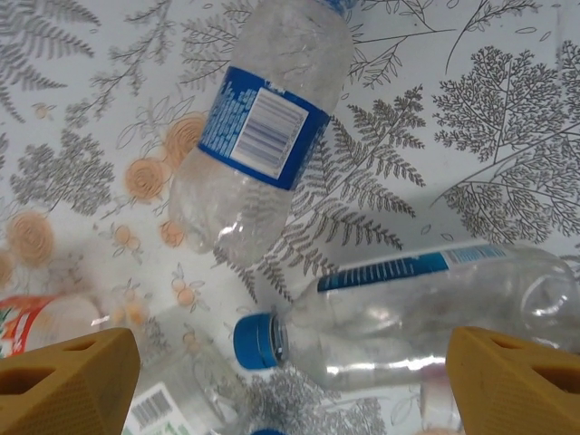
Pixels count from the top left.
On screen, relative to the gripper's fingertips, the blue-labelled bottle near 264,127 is higher.
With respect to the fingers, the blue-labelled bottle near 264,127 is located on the left.
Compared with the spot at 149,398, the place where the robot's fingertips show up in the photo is higher.
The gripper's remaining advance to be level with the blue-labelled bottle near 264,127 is 0.09 m.
